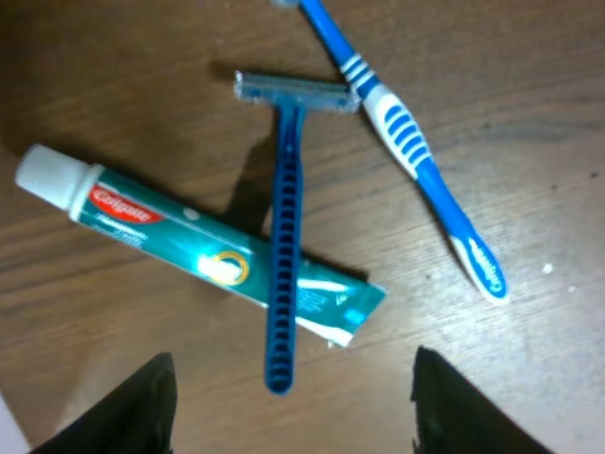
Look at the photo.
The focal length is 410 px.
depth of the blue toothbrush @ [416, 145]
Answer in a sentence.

It's 15.2 cm away.

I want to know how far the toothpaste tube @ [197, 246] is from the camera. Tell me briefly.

Maybe 14.7 cm.

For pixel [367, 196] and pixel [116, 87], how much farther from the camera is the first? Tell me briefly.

Roughly 2.8 cm farther from the camera.

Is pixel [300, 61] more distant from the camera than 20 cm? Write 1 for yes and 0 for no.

0

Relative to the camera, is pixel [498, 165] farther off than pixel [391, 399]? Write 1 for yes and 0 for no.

0

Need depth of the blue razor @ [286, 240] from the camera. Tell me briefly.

Approximately 15.3 cm.

